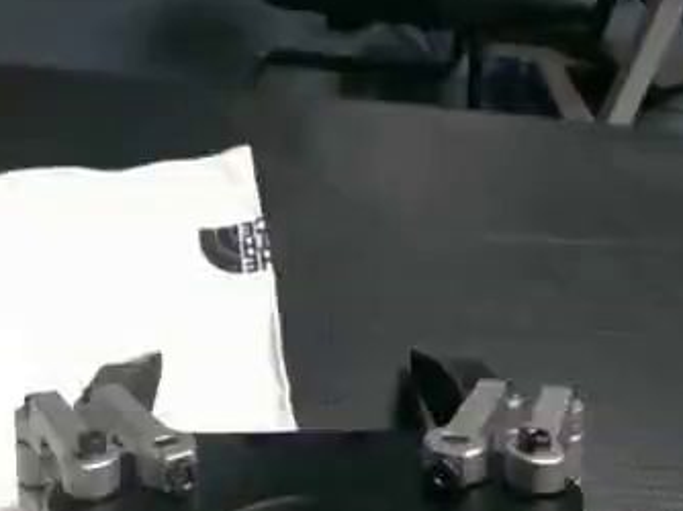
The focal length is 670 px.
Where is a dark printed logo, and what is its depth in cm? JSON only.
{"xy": [238, 244], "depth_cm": 26.9}
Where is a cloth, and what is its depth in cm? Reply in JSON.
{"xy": [11, 293], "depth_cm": 24.6}
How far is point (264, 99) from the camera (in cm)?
35.0
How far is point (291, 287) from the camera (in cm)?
25.3
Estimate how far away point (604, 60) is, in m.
2.040
